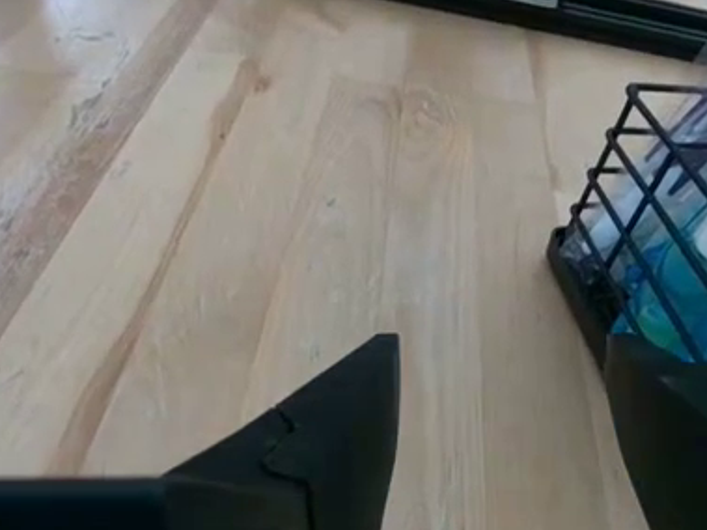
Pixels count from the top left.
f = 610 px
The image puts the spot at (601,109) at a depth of 40.9 cm.
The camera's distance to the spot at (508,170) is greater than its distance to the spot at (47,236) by 6.5 cm.
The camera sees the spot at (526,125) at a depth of 38.4 cm.
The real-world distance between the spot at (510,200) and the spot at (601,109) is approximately 14.1 cm.
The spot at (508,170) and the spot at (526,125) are 5.5 cm apart.
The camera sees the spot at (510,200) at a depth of 33.1 cm.
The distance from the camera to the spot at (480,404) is 24.2 cm.
